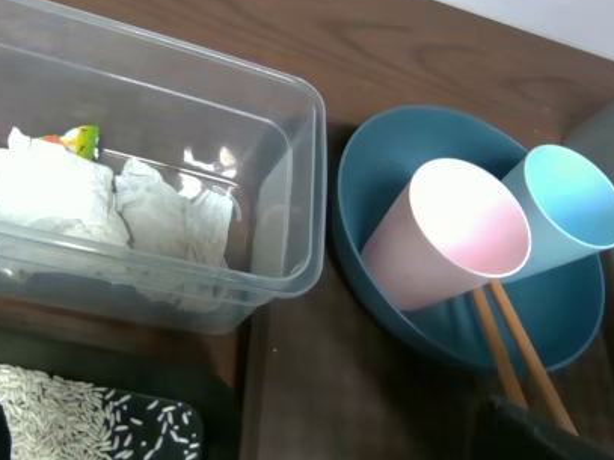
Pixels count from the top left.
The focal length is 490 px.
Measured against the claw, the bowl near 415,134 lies right.
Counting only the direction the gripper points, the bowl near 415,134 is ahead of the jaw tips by 30.8 cm.
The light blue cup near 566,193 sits 33.7 cm from the gripper's fingertips.
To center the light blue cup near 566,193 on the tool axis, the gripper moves 22.7 cm right and 4.0 cm down.
